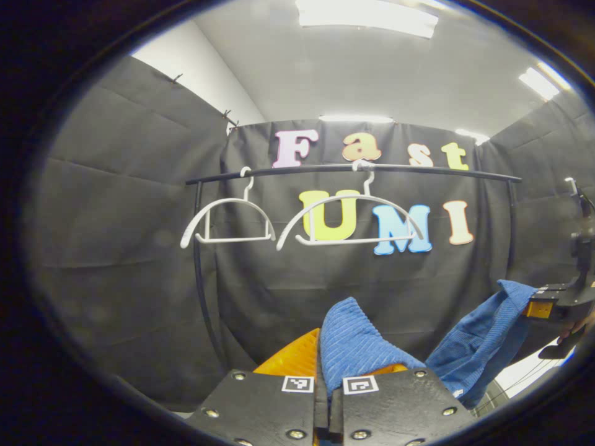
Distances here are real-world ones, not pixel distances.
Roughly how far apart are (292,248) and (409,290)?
0.68 metres

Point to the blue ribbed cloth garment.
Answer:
[360,349]

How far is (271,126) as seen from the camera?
1.27 metres

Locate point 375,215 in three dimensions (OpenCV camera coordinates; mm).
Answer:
(429, -46, 1035)

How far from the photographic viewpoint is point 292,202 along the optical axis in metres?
1.12

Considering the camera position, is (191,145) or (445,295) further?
(191,145)

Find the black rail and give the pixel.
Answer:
[348, 168]

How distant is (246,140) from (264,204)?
1.880 feet

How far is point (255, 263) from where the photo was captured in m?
1.02

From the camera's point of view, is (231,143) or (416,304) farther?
(231,143)

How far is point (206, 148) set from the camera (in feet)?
3.68

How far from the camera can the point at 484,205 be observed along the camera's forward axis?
76.4 cm

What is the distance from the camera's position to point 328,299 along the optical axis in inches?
36.88

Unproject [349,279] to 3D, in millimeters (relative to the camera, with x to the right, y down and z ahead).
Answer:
(261, 327, 949)

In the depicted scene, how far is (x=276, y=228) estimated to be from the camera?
3.618 feet

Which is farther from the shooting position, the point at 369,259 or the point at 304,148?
the point at 304,148

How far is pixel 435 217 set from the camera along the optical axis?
89.6 centimetres

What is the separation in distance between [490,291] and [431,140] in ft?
3.74

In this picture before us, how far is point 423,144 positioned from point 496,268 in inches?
38.63
